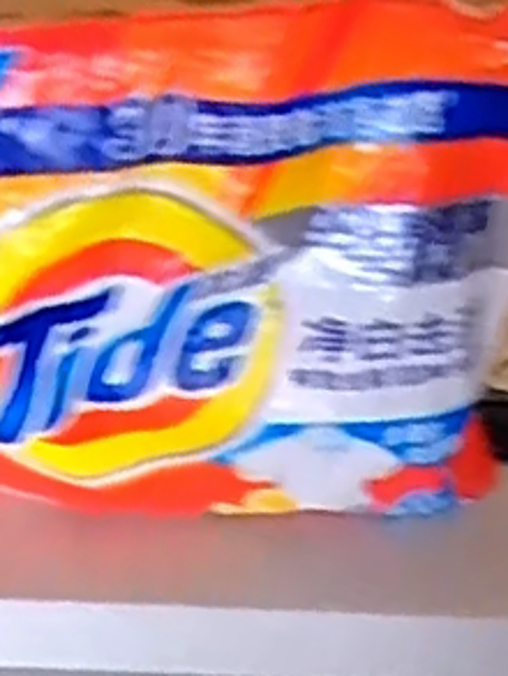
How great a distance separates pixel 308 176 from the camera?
1.215 ft

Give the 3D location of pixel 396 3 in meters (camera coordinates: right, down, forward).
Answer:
(0.036, -0.085, 0.342)

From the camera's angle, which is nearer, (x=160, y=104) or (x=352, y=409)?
(x=160, y=104)

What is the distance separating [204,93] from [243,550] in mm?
160

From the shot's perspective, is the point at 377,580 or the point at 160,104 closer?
the point at 160,104

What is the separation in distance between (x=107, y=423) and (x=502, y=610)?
0.145 metres

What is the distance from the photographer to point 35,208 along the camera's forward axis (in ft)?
1.183

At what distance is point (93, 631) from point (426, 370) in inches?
5.53

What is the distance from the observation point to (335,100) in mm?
361

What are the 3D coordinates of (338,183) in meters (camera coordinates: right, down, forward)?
(0.024, -0.044, 0.375)

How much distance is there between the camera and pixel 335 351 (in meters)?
0.403

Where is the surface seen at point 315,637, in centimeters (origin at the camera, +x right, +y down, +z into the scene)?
(2.1, 10.1, 43.5)

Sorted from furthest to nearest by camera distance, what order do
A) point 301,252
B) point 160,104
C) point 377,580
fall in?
point 377,580
point 301,252
point 160,104

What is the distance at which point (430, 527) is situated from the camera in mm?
449

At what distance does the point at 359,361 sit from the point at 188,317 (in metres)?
0.055

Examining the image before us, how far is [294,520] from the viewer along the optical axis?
441 millimetres

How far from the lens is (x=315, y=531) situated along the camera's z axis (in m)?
0.440

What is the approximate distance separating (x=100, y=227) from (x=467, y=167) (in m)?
0.106

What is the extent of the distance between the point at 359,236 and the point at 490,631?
14.5 cm

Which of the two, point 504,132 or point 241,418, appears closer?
point 504,132

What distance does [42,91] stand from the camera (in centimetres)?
35.1

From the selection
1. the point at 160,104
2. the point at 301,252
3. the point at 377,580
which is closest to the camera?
the point at 160,104

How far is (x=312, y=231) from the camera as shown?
38.6 cm
